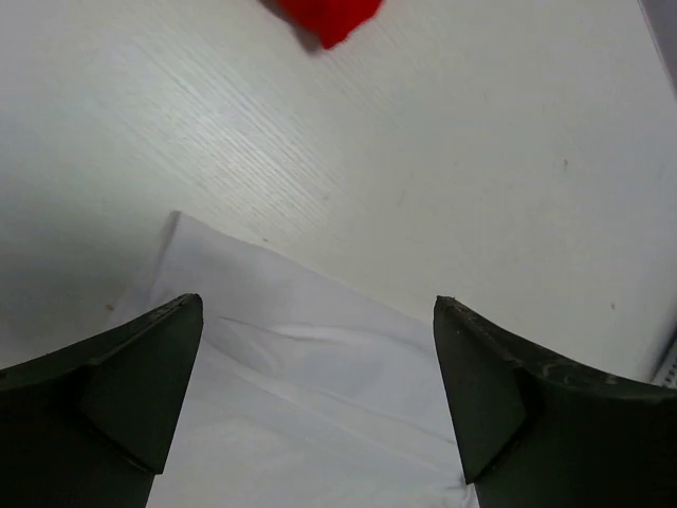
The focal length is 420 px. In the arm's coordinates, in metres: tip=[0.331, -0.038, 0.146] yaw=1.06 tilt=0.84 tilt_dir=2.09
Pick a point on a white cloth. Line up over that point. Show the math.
White cloth: at (315, 402)
Spot straight below the gripper: (219, 248)
Error right in the picture: about 0.068 m
Error up in the picture: about -0.127 m
Picture right, in the arm's axes = (cos(yaw), sin(yaw)) = (cos(1.06), sin(1.06)) = (0.489, 0.872)
Picture up, in the arm's axes = (-sin(yaw), cos(yaw)) = (-0.872, 0.489)
Move = error right * picture right + error up * picture up = 0.068 * (0.489, 0.872) + (-0.127) * (-0.872, 0.489) = (0.144, -0.003) m
New position = tip + move = (0.331, -0.038) + (0.144, -0.003) = (0.475, -0.041) m
Length of the move = sqrt(0.144^2 + (-0.003)^2) = 0.144 m
Already lined up (within 0.02 m)? 0.144 >= 0.02, so no
